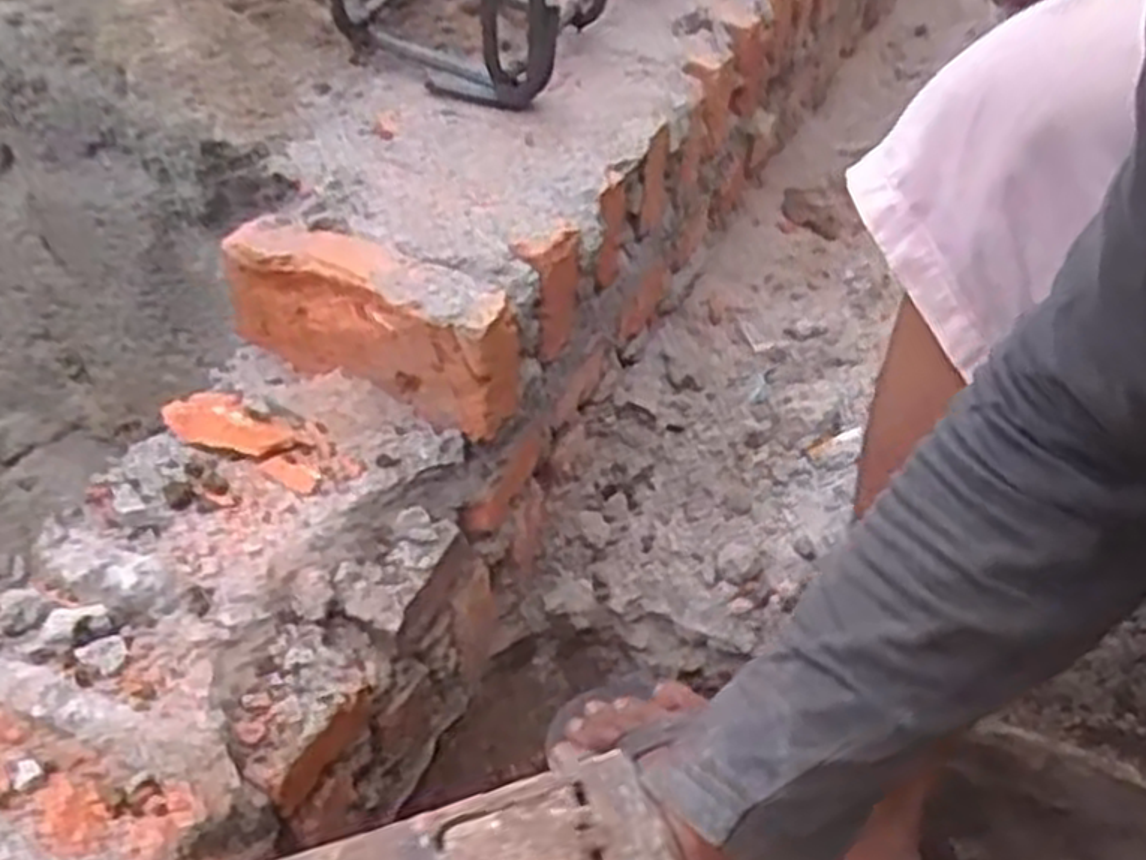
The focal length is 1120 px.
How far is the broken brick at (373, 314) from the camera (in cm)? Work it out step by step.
Opposite edges: (222, 258), (521, 379)
True size ≈ 17.3 cm
Apparent size = sqrt((521 - 222)^2 + (379 - 258)^2) = 323 px
Depth = focal length * true size / apparent size = 1120 * 17.3 / 323 = 60.0 cm
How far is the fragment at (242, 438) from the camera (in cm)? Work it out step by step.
Opposite edges: (163, 407), (322, 480)
True size ≈ 9.3 cm
Apparent size = sqrt((322 - 163)^2 + (480 - 407)^2) = 175 px
Depth = focal length * true size / apparent size = 1120 * 9.3 / 175 = 59.5 cm
